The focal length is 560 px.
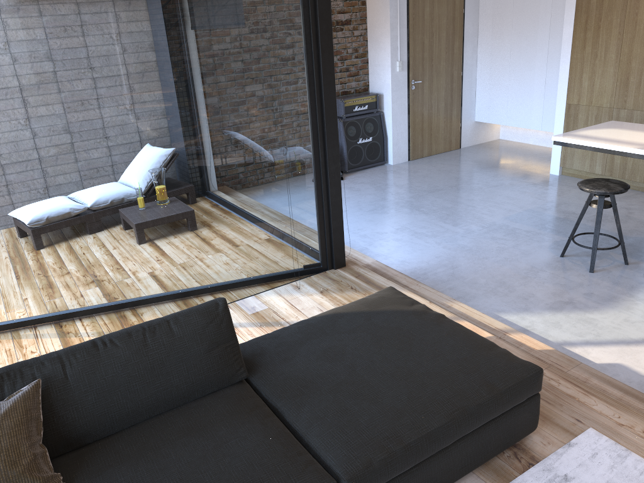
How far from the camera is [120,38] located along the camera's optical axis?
3.23 meters

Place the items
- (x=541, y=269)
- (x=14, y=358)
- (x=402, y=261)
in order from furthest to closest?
(x=402, y=261)
(x=541, y=269)
(x=14, y=358)

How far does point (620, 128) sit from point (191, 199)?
3490 mm

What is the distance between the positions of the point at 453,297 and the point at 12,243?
9.68 feet

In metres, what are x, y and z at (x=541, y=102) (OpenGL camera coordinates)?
(2.81, 1.89, -7.12)

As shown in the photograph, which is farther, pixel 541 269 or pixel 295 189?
pixel 541 269

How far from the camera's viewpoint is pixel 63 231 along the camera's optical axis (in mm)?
3524

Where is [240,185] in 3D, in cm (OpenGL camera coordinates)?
(-54, 43, -373)

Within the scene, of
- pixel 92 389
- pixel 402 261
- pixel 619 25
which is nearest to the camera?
pixel 92 389

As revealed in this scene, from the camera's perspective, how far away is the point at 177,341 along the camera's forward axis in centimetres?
215

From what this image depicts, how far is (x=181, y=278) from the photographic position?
3.85m

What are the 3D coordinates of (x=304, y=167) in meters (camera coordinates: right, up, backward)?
(-0.12, 0.56, -3.81)

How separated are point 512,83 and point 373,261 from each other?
4330 millimetres

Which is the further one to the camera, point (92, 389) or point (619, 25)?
point (619, 25)

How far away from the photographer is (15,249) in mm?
3483

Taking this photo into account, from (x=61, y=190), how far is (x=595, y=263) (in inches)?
153

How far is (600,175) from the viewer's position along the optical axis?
6.18 m

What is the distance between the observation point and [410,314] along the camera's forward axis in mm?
2679

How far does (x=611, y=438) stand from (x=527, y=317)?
54.6 inches

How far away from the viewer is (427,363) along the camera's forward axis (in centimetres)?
230

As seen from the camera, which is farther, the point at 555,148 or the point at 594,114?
the point at 555,148

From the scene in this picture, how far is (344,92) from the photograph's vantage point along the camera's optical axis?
734 centimetres

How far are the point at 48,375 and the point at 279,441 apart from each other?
0.84 metres
